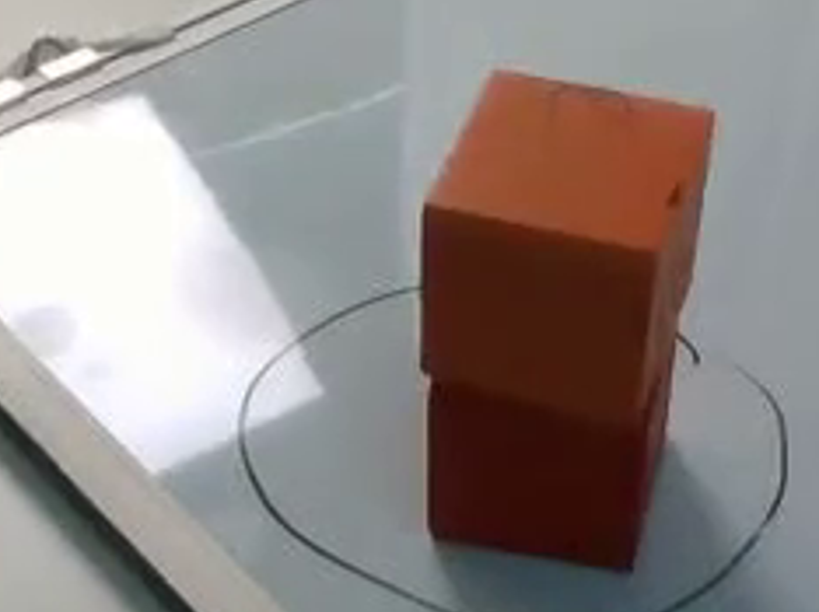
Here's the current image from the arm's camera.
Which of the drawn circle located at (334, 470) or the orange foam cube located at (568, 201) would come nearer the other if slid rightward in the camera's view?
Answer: the drawn circle
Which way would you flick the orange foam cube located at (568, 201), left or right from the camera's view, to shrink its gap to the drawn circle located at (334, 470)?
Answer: left
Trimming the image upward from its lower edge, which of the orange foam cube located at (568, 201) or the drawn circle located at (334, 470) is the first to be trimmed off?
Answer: the drawn circle
